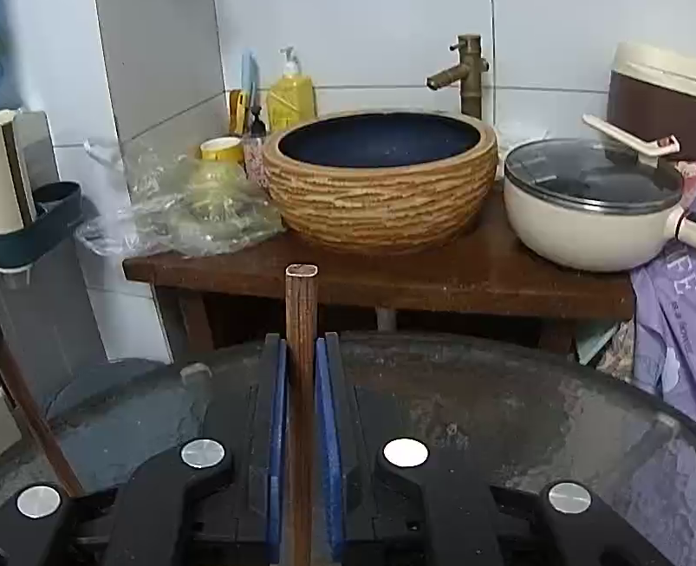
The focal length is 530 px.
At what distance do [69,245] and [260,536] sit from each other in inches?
39.25

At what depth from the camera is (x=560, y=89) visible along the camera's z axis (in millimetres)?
970

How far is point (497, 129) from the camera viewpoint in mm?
1042

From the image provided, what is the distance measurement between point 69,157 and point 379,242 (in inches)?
22.05

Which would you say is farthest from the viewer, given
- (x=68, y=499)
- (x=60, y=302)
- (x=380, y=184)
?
(x=60, y=302)

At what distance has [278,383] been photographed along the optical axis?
10.3cm

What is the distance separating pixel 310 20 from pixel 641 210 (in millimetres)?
754

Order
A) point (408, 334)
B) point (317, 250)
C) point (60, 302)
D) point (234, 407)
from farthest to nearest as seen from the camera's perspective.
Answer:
point (60, 302) → point (317, 250) → point (408, 334) → point (234, 407)

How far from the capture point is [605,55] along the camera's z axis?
91.1 centimetres

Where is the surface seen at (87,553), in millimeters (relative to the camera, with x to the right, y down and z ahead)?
(-37, 42, 65)

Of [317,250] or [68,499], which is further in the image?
[317,250]

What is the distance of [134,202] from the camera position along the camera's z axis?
2.760ft

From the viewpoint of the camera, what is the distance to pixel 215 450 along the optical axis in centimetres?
8.2

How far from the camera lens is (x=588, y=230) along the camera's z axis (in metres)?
0.646

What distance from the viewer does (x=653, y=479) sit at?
41.0 centimetres

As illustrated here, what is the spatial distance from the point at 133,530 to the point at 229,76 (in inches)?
46.31

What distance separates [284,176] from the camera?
2.497ft

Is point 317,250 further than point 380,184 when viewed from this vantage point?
Yes

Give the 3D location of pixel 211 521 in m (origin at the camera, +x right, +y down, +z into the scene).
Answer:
(-0.019, 0.036, 0.072)

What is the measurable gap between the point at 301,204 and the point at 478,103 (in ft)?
1.412

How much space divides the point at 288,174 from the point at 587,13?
0.682 m

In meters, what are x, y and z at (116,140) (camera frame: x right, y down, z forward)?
(-0.378, -0.227, 0.793)

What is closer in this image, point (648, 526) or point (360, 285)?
point (648, 526)
